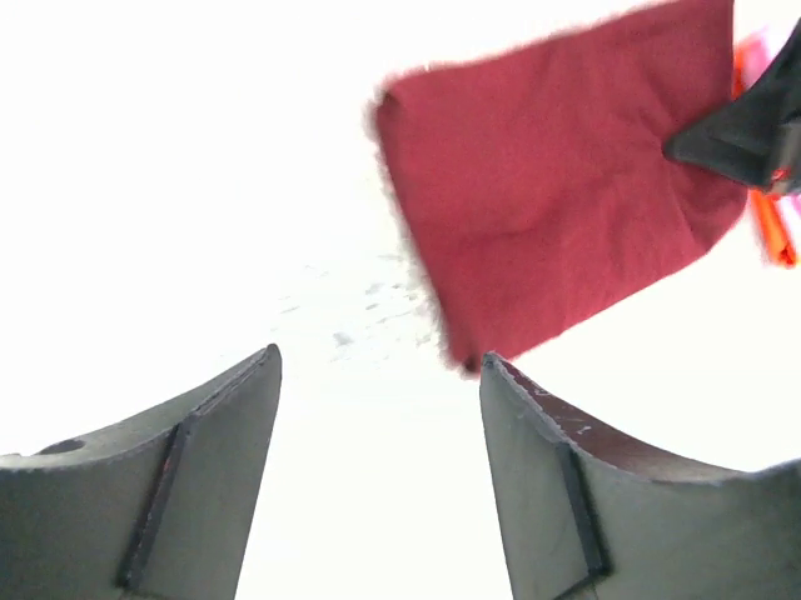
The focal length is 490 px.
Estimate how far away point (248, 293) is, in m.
0.282
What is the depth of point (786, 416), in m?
0.505
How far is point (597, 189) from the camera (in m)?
0.363
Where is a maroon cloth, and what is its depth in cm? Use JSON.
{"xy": [546, 209], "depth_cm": 35.0}
